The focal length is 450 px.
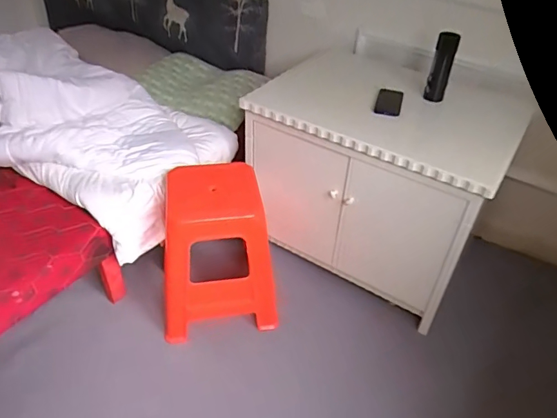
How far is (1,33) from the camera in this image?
214.1cm

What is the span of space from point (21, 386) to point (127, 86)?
1.181 meters

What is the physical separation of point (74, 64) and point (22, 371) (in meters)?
1.429

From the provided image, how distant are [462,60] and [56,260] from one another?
1352mm

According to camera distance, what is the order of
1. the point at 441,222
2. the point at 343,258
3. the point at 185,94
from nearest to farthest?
the point at 441,222 < the point at 343,258 < the point at 185,94

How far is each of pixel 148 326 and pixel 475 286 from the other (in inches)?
48.30

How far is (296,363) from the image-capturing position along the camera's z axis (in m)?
1.497

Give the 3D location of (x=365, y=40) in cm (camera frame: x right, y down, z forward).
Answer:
(33.9, -65.9, 175.5)

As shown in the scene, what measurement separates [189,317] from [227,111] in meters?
0.821

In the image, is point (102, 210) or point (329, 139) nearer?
point (329, 139)

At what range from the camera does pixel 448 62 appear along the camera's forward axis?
1364 millimetres

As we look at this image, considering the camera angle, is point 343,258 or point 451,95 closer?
point 451,95

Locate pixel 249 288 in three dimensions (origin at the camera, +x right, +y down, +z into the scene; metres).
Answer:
(-0.092, 0.248, 1.412)

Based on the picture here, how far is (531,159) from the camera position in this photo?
1675 mm

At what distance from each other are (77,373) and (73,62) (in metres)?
1.439

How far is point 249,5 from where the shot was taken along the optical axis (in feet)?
6.149

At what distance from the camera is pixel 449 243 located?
1.267 m

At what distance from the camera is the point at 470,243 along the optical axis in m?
1.861

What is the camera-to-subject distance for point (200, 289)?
1.382m

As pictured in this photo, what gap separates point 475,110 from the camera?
4.583ft

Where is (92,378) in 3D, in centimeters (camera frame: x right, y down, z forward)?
(-59.6, 54.5, 144.0)

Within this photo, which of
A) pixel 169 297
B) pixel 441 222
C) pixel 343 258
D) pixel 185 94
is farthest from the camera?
pixel 185 94

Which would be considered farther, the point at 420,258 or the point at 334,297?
the point at 334,297
